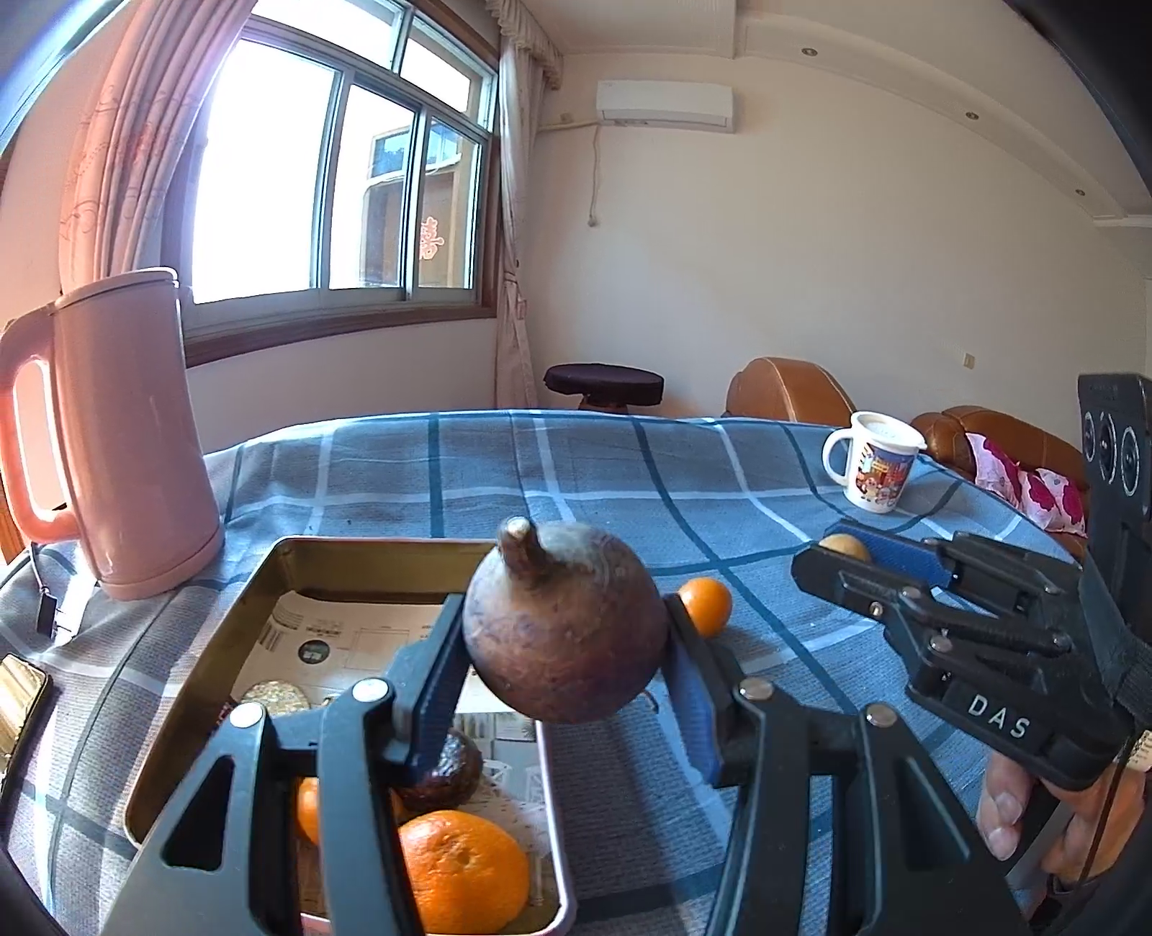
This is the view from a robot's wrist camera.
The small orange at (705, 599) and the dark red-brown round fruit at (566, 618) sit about 172 mm from each other.
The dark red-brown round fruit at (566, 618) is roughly 46 mm across.
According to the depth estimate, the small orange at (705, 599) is 234 mm from the camera.
